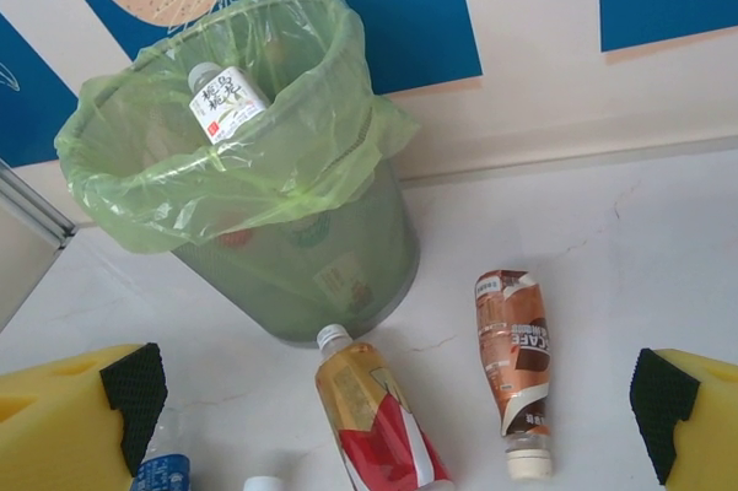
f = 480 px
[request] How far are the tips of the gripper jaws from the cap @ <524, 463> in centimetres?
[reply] 31.6 cm
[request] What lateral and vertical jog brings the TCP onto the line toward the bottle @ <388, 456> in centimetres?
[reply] left: 0.4 cm, then down: 25.2 cm
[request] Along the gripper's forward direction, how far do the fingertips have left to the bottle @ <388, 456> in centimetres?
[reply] 15.9 cm
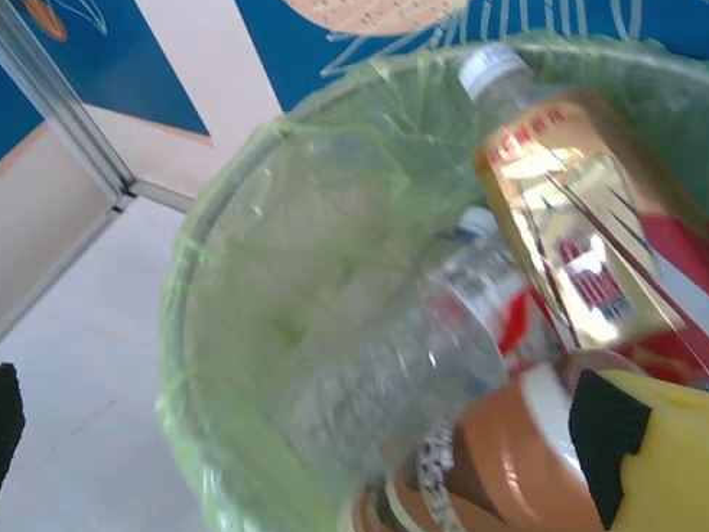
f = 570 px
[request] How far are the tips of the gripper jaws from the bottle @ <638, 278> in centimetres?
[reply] 17.3 cm
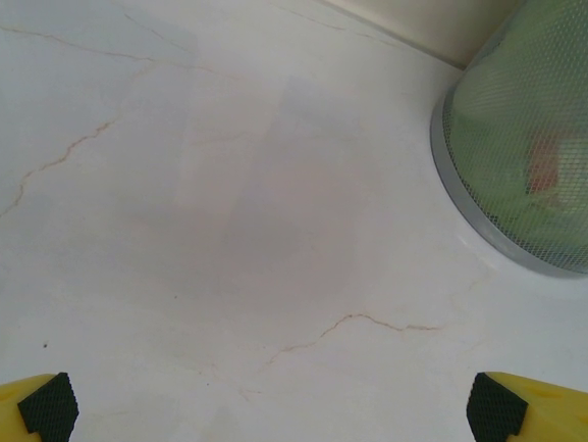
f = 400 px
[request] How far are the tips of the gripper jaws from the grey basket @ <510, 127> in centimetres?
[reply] 27.3 cm
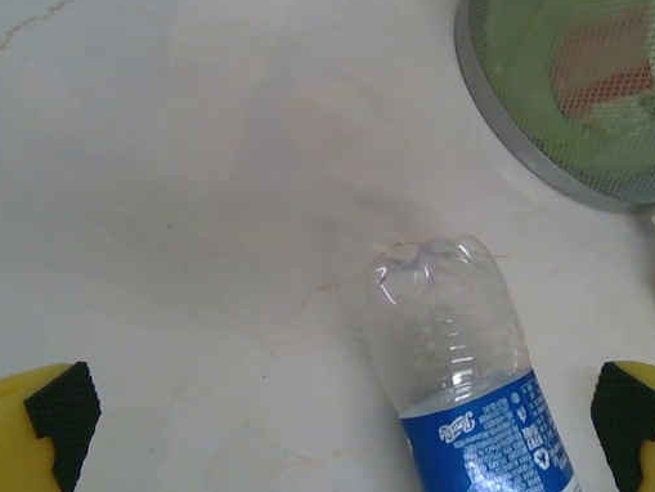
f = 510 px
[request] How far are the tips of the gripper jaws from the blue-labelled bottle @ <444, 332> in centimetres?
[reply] 11.1 cm
